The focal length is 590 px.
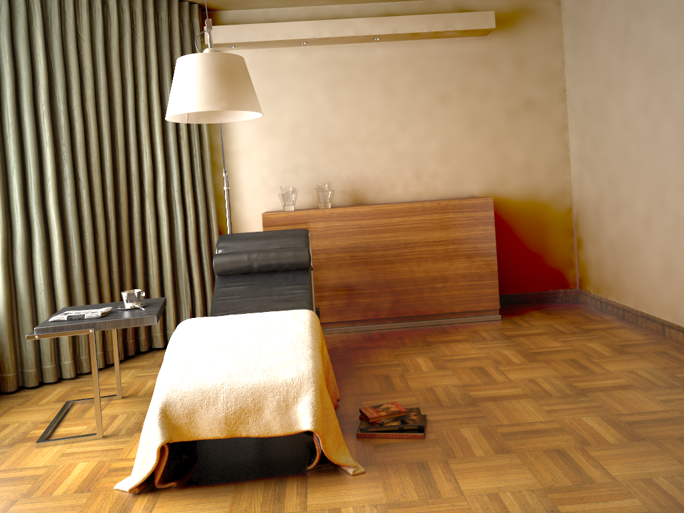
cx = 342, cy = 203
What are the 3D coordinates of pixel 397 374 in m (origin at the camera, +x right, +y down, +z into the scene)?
(0.31, 0.94, 3.23)

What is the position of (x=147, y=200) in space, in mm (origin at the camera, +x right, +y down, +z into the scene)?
(-1336, -23, 4047)

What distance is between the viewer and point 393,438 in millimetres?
2417

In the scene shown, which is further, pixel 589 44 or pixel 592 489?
pixel 589 44

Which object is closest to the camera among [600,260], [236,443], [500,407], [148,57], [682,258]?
[236,443]

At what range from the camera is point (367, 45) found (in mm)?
4642

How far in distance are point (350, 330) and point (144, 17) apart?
2.62 m

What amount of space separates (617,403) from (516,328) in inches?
55.4

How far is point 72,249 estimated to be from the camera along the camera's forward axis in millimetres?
3590

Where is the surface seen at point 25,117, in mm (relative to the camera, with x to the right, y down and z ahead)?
(-1835, -500, 3423)

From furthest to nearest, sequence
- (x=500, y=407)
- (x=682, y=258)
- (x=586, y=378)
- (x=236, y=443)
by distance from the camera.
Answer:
(x=682, y=258), (x=586, y=378), (x=500, y=407), (x=236, y=443)

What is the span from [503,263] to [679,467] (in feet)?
9.00

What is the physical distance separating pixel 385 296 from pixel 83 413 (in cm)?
209

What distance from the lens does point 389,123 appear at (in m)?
4.67

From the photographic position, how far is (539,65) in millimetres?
4719

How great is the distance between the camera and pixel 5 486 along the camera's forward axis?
2229 mm

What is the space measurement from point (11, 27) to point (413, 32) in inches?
105

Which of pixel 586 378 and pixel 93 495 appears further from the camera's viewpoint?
pixel 586 378

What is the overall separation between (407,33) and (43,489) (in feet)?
11.8

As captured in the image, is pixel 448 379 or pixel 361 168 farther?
pixel 361 168

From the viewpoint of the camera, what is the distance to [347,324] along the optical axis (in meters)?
4.27

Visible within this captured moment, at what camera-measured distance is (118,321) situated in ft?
8.72

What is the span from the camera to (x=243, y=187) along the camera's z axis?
4618 mm
